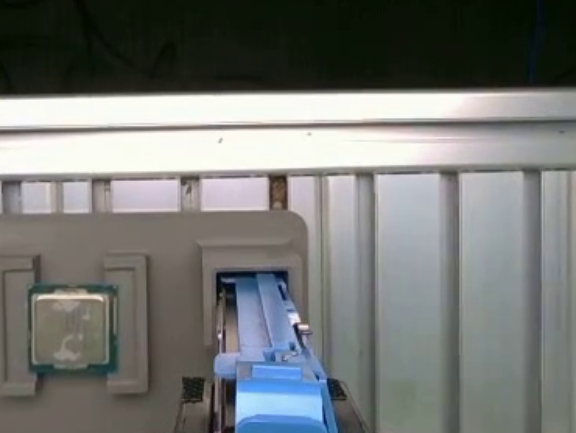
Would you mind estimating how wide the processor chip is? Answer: 4 cm
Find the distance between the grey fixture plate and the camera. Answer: 27 cm
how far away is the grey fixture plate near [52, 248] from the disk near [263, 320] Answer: 12 cm
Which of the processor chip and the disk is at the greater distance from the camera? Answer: the processor chip
